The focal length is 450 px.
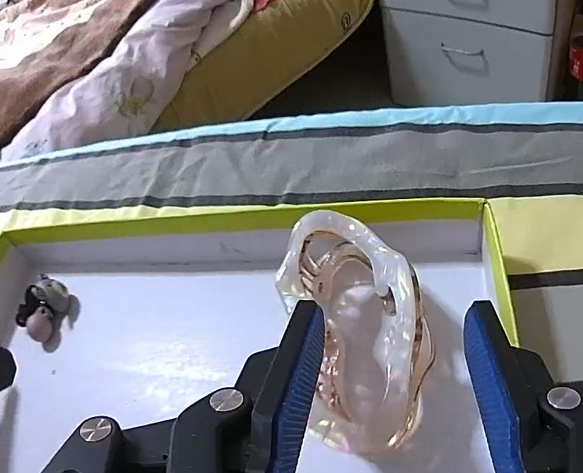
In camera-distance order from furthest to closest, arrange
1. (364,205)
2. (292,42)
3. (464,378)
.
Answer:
(292,42) > (364,205) > (464,378)

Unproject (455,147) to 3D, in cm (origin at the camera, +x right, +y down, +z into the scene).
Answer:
(8.9, -4.9, 23.1)

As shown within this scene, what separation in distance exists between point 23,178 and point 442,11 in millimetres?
808

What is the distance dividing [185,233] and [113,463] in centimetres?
14.8

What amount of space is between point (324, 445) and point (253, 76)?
71.3 cm

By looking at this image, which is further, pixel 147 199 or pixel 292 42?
pixel 292 42

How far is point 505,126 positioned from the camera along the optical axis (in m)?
0.23

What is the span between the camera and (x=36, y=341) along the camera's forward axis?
0.712 feet

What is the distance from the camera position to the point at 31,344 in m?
0.22

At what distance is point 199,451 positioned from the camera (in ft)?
0.23

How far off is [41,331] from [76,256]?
49 millimetres

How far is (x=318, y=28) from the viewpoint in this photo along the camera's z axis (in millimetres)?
811

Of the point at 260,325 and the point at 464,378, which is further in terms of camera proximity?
the point at 260,325

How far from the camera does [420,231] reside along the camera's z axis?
182 millimetres

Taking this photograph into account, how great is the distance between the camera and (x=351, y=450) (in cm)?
12.4

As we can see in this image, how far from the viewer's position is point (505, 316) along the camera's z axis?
141mm

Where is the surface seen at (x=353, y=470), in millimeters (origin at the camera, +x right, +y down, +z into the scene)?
(18, 85, 146)
